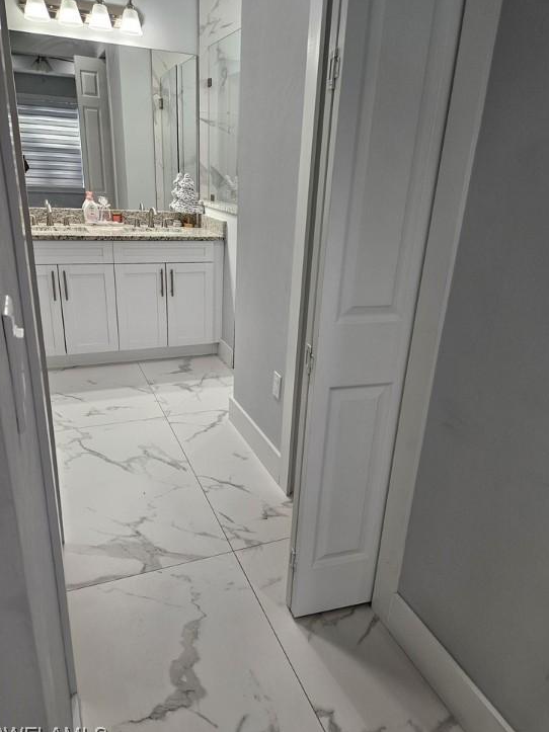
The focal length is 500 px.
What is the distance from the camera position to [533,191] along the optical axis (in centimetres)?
102

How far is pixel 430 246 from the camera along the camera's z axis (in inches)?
50.7

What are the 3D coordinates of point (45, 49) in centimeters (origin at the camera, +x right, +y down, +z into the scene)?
(-148, -205, 326)

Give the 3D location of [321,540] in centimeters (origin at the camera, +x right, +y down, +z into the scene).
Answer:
(15, 54, 154)

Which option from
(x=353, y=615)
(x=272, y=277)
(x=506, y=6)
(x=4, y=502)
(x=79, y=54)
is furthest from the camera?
(x=79, y=54)

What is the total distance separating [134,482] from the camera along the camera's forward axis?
7.48ft

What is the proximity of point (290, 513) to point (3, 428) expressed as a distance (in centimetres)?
171

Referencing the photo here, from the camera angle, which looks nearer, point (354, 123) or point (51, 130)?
point (354, 123)

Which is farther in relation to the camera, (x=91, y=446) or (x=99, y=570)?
(x=91, y=446)

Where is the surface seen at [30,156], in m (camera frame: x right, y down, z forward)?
(-1.66, -1.43, 3.42)

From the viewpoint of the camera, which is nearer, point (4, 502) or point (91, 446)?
point (4, 502)

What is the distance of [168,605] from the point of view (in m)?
1.65

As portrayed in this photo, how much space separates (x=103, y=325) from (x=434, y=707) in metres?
2.85

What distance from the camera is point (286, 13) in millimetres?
1916

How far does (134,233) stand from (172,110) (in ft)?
3.36

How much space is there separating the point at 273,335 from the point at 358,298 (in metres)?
0.96

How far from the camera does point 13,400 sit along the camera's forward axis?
0.67 meters

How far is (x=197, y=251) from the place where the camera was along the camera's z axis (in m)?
3.49

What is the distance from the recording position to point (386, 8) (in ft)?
3.71

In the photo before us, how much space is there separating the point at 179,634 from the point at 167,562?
0.32 metres

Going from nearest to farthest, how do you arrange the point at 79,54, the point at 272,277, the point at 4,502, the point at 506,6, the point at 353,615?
the point at 4,502, the point at 506,6, the point at 353,615, the point at 272,277, the point at 79,54

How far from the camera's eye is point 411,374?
141 centimetres

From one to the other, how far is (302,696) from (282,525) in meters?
0.73
